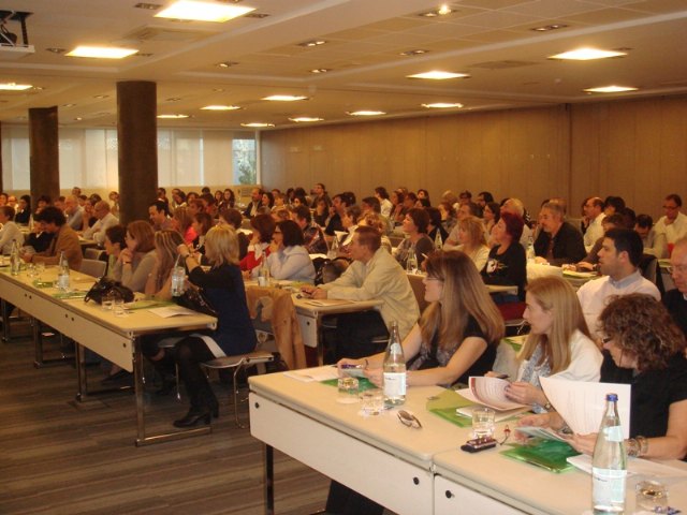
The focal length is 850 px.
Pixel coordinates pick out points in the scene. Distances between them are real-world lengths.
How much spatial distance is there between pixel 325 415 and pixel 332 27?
5.22 meters

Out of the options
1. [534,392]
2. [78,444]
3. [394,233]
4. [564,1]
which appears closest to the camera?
[534,392]

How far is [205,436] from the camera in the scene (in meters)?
6.10

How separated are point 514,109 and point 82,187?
13839 mm

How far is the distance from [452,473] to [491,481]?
216 mm

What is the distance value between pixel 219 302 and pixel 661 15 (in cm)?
488

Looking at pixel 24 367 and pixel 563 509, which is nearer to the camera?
pixel 563 509

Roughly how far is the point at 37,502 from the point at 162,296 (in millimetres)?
2150

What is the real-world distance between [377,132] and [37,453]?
58.7 feet

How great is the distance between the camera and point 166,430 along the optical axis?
618cm

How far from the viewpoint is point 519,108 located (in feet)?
61.4

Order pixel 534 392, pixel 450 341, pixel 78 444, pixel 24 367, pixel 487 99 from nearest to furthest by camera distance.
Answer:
pixel 534 392 < pixel 450 341 < pixel 78 444 < pixel 24 367 < pixel 487 99

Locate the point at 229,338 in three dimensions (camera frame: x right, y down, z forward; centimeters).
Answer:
(-82, 58, 611)

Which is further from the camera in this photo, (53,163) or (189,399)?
(53,163)

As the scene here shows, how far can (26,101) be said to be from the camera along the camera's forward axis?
54.5 ft

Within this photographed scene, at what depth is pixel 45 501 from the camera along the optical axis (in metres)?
4.94

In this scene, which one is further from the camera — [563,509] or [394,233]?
[394,233]

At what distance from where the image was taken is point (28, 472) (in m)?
5.41

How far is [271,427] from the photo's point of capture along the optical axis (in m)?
4.06

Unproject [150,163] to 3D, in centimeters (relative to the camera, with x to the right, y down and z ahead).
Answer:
(-278, -136, 1227)

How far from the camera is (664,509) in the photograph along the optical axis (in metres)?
2.47

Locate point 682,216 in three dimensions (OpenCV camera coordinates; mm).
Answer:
(4984, -608, 12500)

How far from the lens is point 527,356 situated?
383cm
